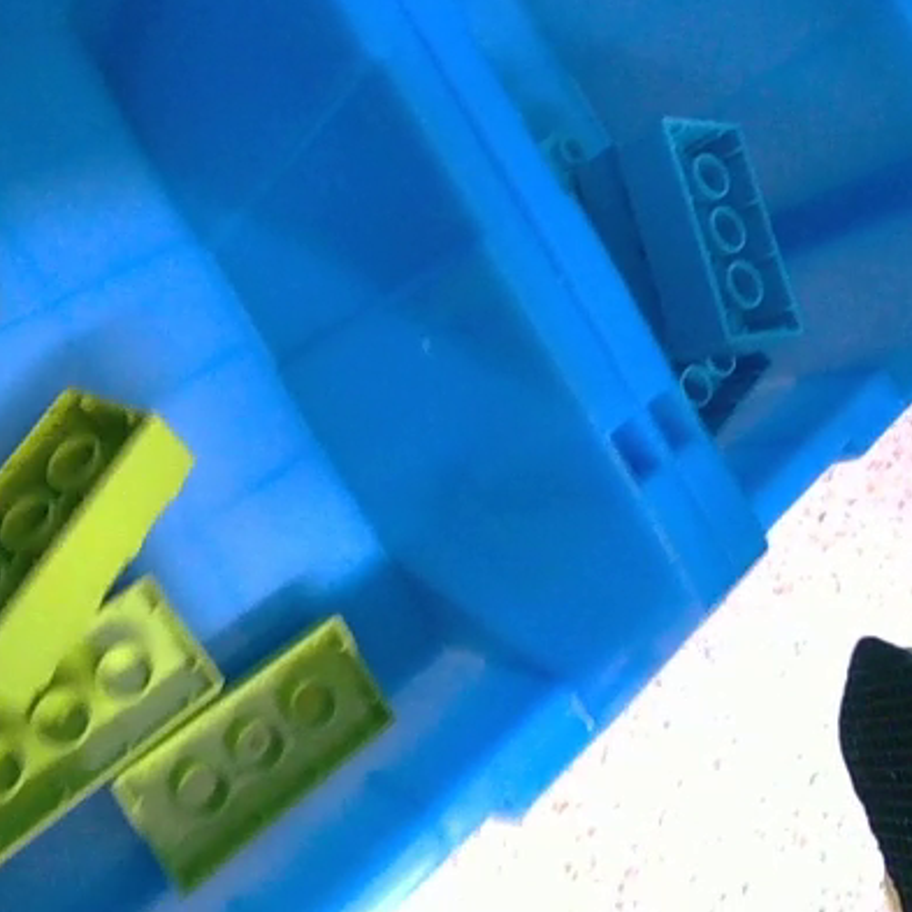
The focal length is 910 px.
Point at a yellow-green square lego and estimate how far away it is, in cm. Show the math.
Pixel: (207, 790)
Endpoints: (146, 837), (367, 672)
Size in pixels = √((367 - 146)² + (837 - 672)²) = 276 px
True size ≈ 6.3 cm
Distance = focal length · true size / size in pixels = 910 · 6.3 / 276 = 20.8 cm
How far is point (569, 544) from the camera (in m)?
0.182
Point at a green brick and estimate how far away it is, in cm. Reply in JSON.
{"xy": [135, 676], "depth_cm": 20.5}
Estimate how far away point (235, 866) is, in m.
0.204
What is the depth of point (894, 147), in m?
0.253
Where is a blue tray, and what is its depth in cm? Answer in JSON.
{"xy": [223, 73], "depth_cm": 19.6}
